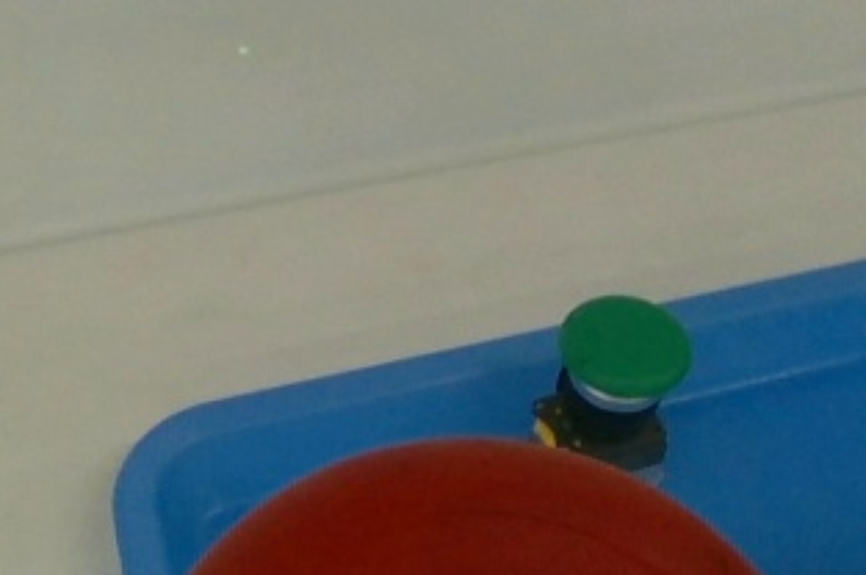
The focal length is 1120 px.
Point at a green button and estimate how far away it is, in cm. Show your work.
Position in the image: (623, 344)
Endpoints: (560, 348), (690, 348)
Span in pixels = 690 - 560 = 130 px
Actual span ≈ 3.8 cm
Depth = focal length × actual span / span in pixels = 1120 × 3.8 / 130 = 32.7 cm
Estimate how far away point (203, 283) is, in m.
0.457
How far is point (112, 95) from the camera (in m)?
0.470
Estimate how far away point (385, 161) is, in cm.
51.1
